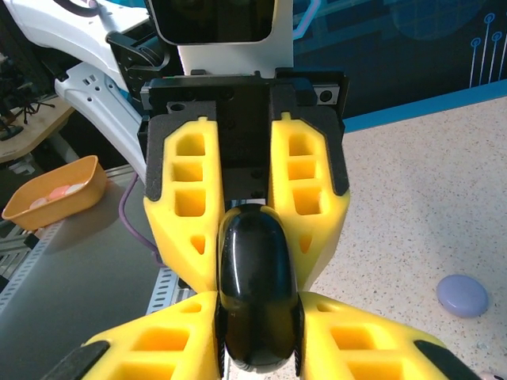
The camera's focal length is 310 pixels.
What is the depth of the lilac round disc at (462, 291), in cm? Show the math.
Physical size ≈ 4.9 cm
Endpoints: (462, 275), (462, 317)
Size in the image = 317 − 275 = 42 px
Distance = focal length × physical size / size in the image = 310 × 4.9 / 42 = 36.2 cm
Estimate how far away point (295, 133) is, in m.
0.117
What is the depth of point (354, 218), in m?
0.496
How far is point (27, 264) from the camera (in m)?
0.688
